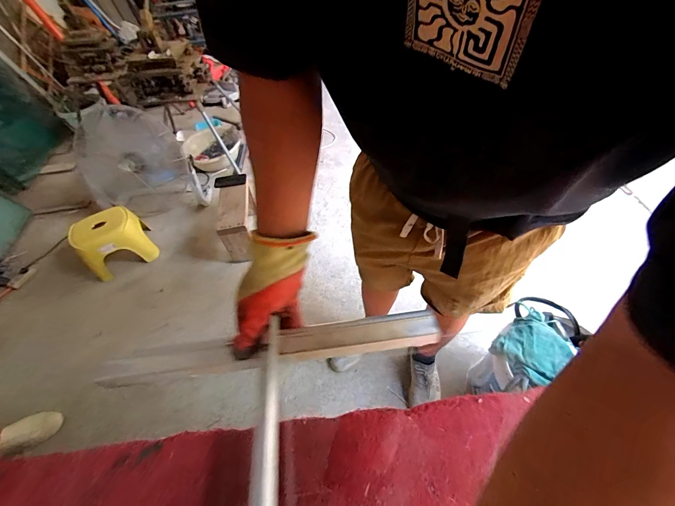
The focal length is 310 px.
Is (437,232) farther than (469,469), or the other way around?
(437,232)

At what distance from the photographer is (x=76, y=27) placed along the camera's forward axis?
1921 millimetres

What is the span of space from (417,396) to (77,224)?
1729 mm

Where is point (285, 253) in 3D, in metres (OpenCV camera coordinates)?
(-0.065, 0.001, 0.383)

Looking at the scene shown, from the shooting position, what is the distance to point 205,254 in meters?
1.648

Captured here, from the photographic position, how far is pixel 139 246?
158.0 centimetres

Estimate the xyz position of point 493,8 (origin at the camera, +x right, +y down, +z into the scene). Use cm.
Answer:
(9.1, -14.2, 17.7)

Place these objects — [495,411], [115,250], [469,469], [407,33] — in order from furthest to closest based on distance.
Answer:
1. [115,250]
2. [495,411]
3. [469,469]
4. [407,33]

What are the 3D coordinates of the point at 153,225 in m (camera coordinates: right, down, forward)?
(-1.042, -0.155, 1.725)

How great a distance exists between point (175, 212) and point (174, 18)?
139.1 cm

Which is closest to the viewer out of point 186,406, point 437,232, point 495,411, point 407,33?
point 407,33

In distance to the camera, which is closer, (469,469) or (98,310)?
(469,469)

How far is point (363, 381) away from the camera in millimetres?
1188

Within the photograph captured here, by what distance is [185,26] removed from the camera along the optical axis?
2106 millimetres

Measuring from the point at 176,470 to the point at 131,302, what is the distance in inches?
59.15

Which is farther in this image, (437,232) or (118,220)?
(118,220)

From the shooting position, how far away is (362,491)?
33.9 centimetres

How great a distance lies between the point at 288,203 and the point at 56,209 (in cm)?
252.7

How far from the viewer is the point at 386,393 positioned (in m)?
1.144

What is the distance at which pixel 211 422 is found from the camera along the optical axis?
1160mm

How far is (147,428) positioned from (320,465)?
1.158 metres

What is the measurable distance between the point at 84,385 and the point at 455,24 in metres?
1.908

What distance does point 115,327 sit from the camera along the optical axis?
1568 millimetres
